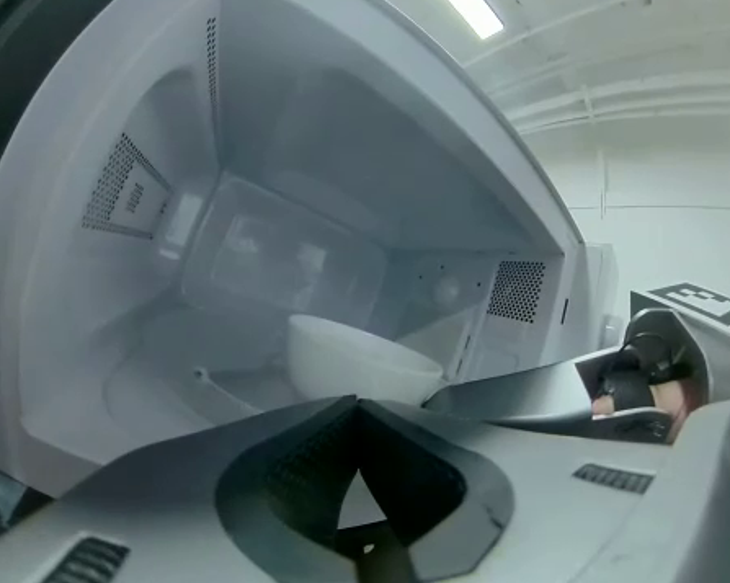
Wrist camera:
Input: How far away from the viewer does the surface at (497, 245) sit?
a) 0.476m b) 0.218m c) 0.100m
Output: b)
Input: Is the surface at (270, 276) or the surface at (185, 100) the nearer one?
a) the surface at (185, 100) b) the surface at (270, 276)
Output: a)
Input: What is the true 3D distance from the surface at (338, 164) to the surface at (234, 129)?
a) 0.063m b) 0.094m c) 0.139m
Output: b)
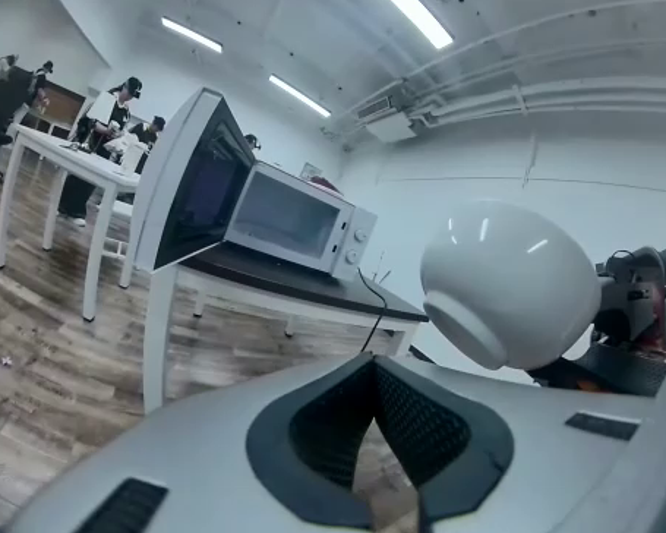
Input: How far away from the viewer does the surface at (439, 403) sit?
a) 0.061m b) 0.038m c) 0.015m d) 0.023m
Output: a)
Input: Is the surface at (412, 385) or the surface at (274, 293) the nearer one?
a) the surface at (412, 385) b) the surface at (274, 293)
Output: a)
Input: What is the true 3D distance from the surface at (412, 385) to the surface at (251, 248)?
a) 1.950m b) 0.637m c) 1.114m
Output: b)
